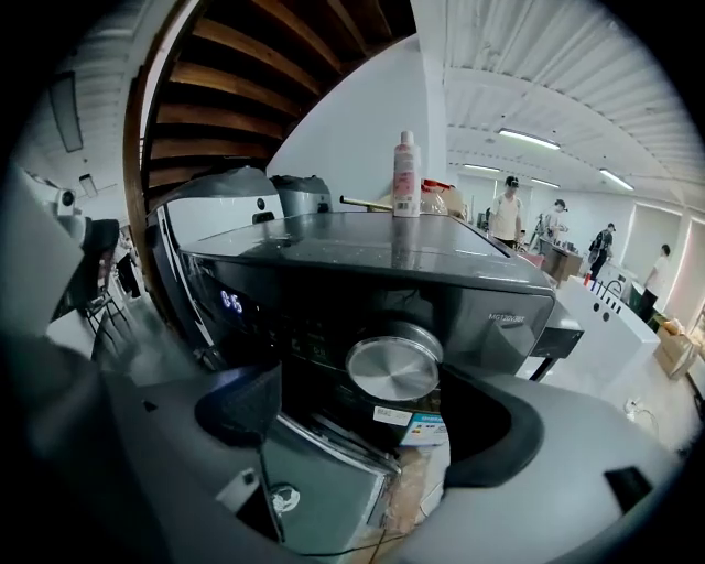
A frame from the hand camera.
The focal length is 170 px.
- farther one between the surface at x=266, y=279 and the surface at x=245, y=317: The surface at x=245, y=317.
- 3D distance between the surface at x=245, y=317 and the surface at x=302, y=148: 72.2 inches.
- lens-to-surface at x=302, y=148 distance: 52.1 inches.
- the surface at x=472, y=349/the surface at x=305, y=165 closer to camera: The surface at x=472, y=349.
